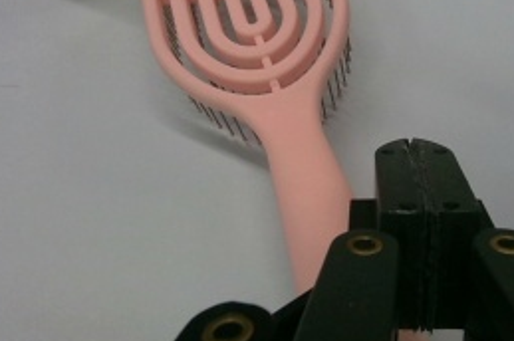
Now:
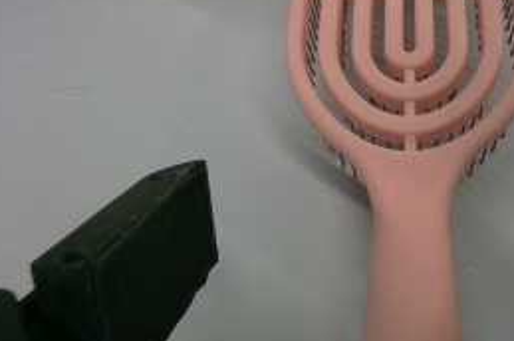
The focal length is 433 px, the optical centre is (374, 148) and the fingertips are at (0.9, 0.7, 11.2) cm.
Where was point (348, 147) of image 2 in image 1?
[224, 103]
